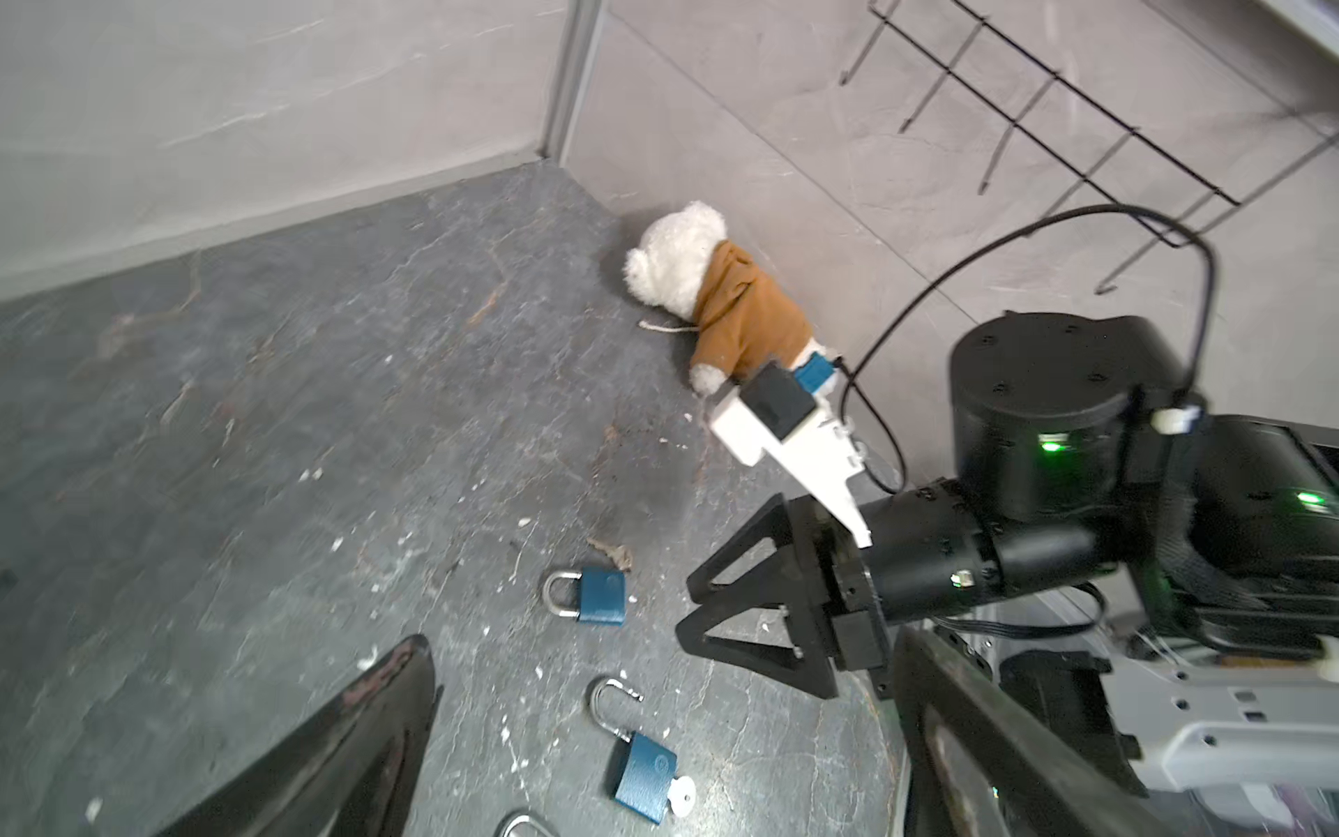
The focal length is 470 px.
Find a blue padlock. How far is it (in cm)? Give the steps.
Pixel: (602, 585)
Opposite edges: (541, 591), (625, 597)
Span in the image = sqrt((625 - 541)^2 + (597 - 591)^2) = 84 px
True span ≈ 6.4 cm
Distance from the camera = focal length * true span / span in the image = 470 * 6.4 / 84 = 35.8 cm
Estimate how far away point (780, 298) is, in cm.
54.3
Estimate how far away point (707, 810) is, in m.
0.322
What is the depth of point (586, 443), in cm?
44.0
